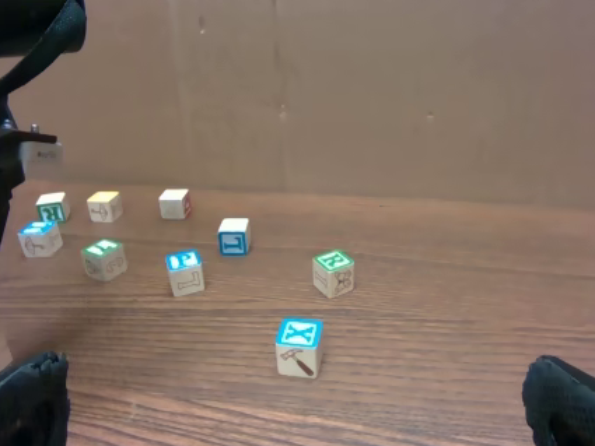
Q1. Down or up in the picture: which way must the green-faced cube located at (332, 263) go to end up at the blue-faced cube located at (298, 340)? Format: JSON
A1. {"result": "down"}

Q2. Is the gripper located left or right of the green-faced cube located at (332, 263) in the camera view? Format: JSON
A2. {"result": "left"}

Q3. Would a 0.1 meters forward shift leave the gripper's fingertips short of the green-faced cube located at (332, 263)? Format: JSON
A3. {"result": true}

